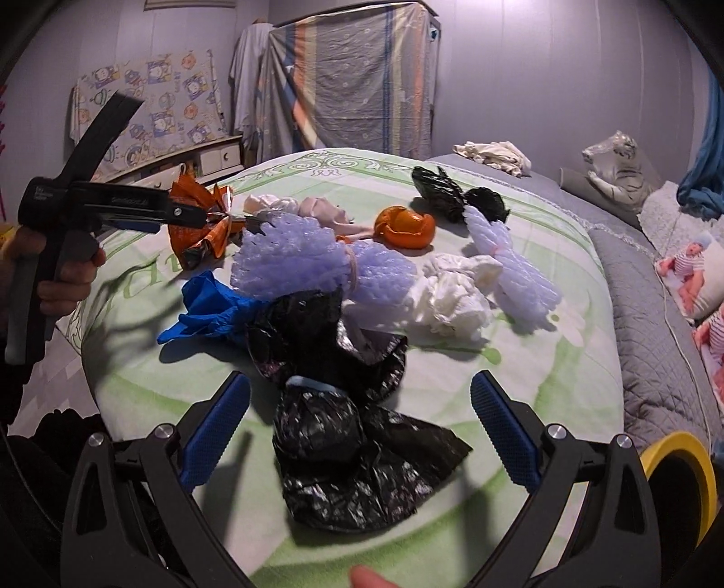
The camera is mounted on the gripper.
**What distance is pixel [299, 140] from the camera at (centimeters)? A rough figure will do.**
It's about 213 cm away.

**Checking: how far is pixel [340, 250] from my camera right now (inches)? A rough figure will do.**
6 in.

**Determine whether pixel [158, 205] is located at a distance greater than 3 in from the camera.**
yes

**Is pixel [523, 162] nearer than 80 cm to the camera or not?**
no

